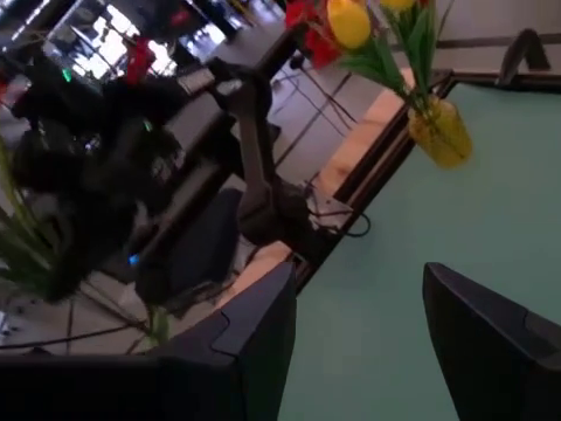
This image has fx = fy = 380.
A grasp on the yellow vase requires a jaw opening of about 6.4cm.
